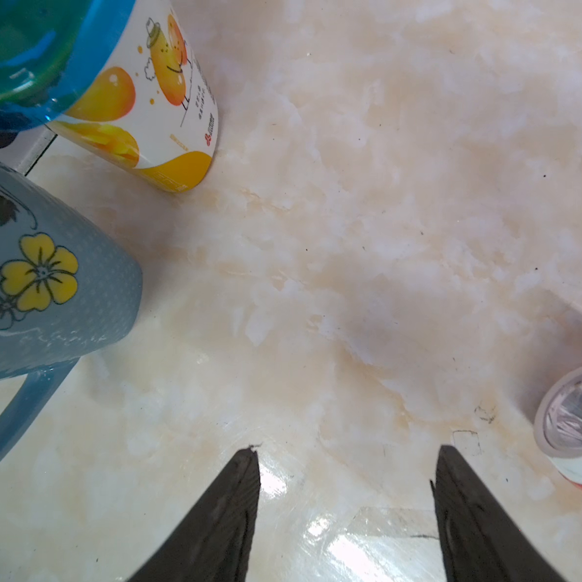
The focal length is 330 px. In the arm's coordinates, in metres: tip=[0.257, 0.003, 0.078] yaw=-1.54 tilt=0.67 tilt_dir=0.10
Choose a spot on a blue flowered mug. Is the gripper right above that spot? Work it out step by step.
Blue flowered mug: at (1, 287)
Spot straight below the gripper: (347, 423)
Gap right in the image ≈ -0.100 m
Gap up in the image ≈ 0.049 m
Image right, in the arm's axes = (cos(yaw), sin(yaw)) = (cos(-1.54), sin(-1.54)) = (0.031, -1.000)
Image up, in the arm's axes = (-sin(yaw), cos(yaw)) = (1.000, 0.031)
Move = gap right · image right + gap up · image up = -0.100 · (0.031, -1.000) + 0.049 · (1.000, 0.031) = (0.046, 0.102) m
New position = tip + move = (0.257, 0.003) + (0.046, 0.102) = (0.303, 0.105) m
Length of the move = √(0.046² + 0.102²) = 0.112 m
Lined up (within 0.02 m)? 0.112 ≥ 0.02, so no
